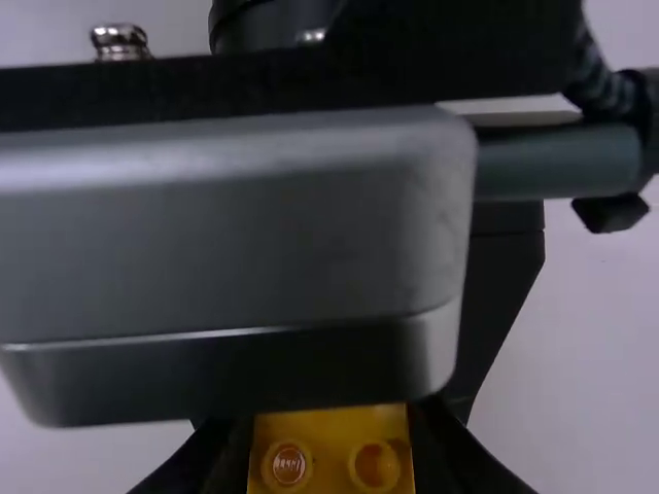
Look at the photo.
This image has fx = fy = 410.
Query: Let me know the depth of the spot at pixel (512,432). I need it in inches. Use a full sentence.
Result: In this image, the depth of the spot at pixel (512,432) is roughly 5.3 in.
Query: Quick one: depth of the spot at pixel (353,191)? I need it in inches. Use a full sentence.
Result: Looking through the camera, the spot at pixel (353,191) is about 1.3 in away.
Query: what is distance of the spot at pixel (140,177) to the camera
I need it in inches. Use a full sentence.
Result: The depth of the spot at pixel (140,177) is 1.2 in.
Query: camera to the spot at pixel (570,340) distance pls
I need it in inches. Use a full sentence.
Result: The spot at pixel (570,340) appears at a camera distance of 5.8 in.
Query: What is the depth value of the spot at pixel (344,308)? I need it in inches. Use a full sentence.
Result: The camera is separated from the spot at pixel (344,308) by 1.5 in.
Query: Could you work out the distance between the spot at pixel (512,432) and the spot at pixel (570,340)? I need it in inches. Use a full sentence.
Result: Between the spot at pixel (512,432) and the spot at pixel (570,340), the distance is 1.6 in.
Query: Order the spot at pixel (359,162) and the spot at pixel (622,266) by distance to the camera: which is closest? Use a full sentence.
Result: Comparing the spot at pixel (359,162) with the spot at pixel (622,266), the nearer to the camera is the spot at pixel (359,162).
